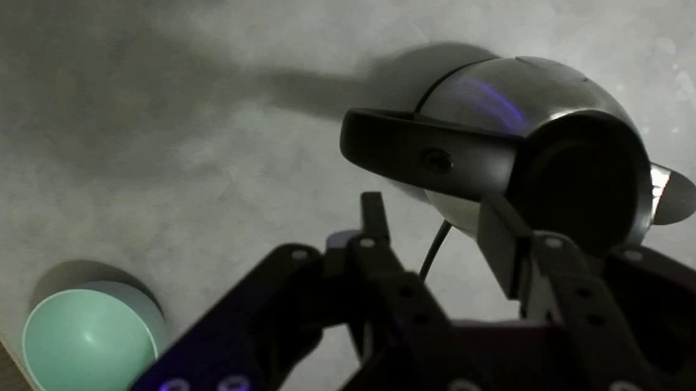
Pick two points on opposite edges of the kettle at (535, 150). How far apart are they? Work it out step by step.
Physical size ≈ 22.8 cm
Edge pixels: (343, 121), (679, 173)
Size in pixels = √((679 - 343)² + (173 - 121)²) = 340 px
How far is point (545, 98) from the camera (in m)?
0.28
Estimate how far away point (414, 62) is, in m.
0.47
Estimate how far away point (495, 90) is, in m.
0.31
